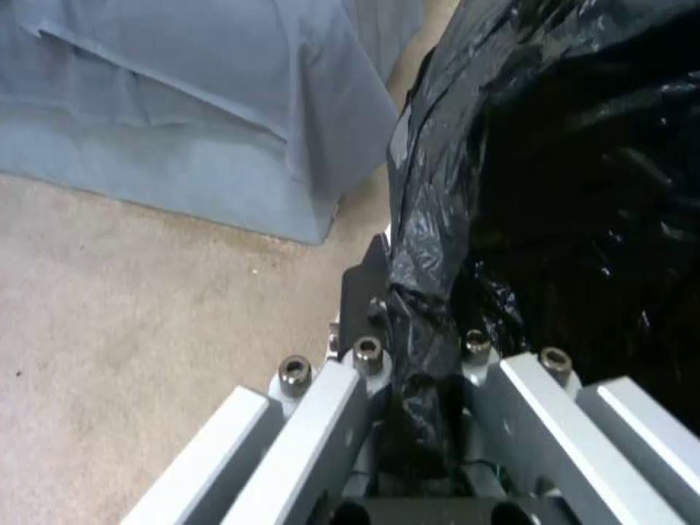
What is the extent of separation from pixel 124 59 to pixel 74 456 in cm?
38.4

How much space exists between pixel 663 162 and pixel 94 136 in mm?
694

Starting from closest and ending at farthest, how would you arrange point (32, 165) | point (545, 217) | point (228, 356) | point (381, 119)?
point (545, 217)
point (381, 119)
point (228, 356)
point (32, 165)

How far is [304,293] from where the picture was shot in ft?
1.751

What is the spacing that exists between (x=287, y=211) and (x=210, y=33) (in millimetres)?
206

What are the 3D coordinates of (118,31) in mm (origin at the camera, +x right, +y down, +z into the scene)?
(-261, -200, 398)

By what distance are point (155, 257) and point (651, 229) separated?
2.121 feet

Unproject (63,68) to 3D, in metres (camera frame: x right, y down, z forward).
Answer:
(-0.360, -0.188, 0.444)

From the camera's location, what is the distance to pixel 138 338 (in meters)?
0.534

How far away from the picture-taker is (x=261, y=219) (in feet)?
1.853

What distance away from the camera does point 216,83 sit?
401mm

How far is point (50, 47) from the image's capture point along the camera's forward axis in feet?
1.412

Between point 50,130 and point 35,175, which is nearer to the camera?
point 50,130

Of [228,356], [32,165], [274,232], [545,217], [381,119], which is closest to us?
[545,217]

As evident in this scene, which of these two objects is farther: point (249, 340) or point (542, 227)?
point (249, 340)

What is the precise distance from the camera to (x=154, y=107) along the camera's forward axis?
1.471 feet

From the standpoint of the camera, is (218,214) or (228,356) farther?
(218,214)

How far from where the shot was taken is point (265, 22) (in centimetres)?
35.4

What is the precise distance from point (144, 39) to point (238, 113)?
118 millimetres

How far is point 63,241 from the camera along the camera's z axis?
2.148 ft

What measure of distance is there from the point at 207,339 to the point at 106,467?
0.166m

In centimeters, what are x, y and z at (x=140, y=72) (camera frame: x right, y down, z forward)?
(-24.6, -17.2, 41.5)

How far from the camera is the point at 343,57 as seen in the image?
370mm
